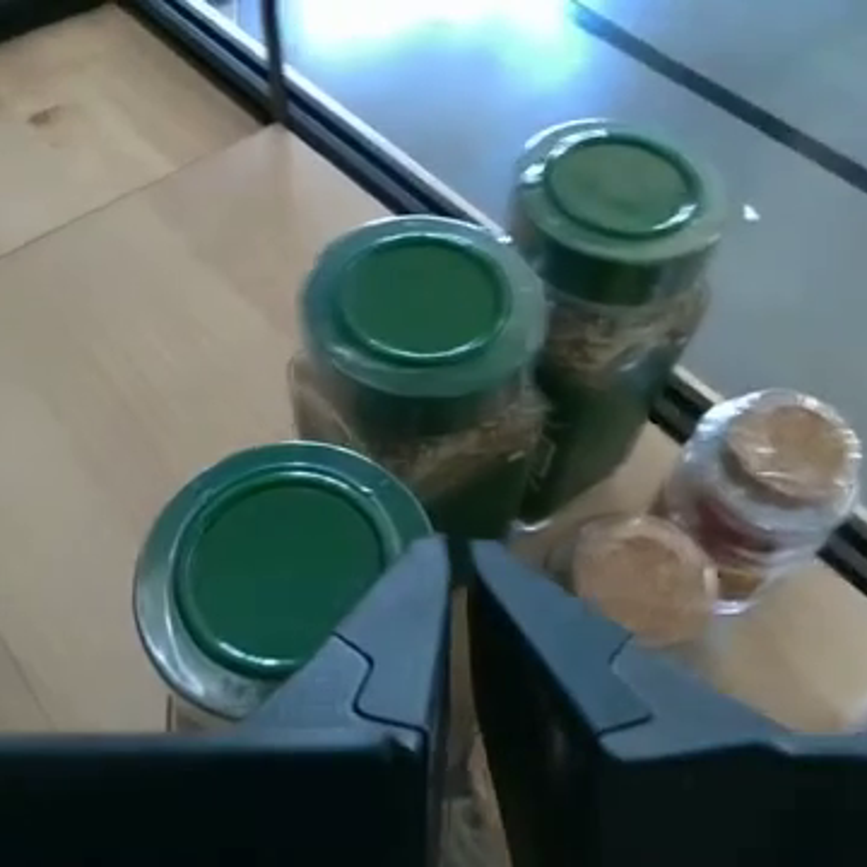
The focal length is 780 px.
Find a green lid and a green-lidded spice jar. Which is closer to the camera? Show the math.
Green lid: pixel (422, 299), depth ≈ 14.1 cm
Green-lidded spice jar: pixel (278, 538), depth ≈ 11.7 cm
Depths: 11.7 < 14.1
Answer: green-lidded spice jar
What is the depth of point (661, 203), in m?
0.155
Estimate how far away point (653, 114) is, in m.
1.723
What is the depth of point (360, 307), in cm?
13.9
